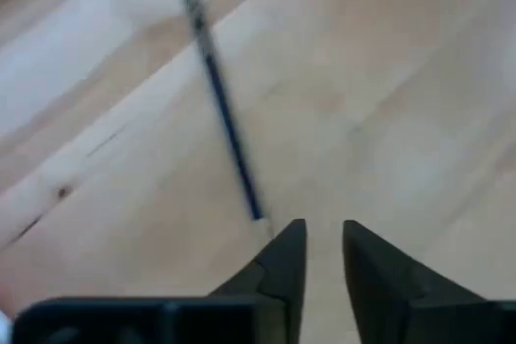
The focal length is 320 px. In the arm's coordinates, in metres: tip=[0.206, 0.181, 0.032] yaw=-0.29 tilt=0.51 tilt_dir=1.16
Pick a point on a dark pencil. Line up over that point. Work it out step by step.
Dark pencil: pixel (228, 126)
Where the gripper would land: (315, 234)
Error right in the picture ≈ -0.043 m
Error up in the picture ≈ 0.052 m
Picture right, in the arm's axes = (cos(yaw), sin(yaw)) = (cos(-0.29), sin(-0.29)) = (0.958, -0.286)
Picture up, in the arm's axes = (-sin(yaw), cos(yaw)) = (0.286, 0.958)
Move = error right * picture right + error up * picture up = -0.043 * (0.958, -0.286) + 0.052 * (0.286, 0.958) = (-0.026, 0.062) m
Goal = tip + move = (0.206, 0.181) + (-0.026, 0.062) = (0.180, 0.243) m
Length of the move = sqrt((-0.026)^2 + 0.062^2) = 0.067 m
Already lined up (within 0.02 m)? 0.067 >= 0.02, so no
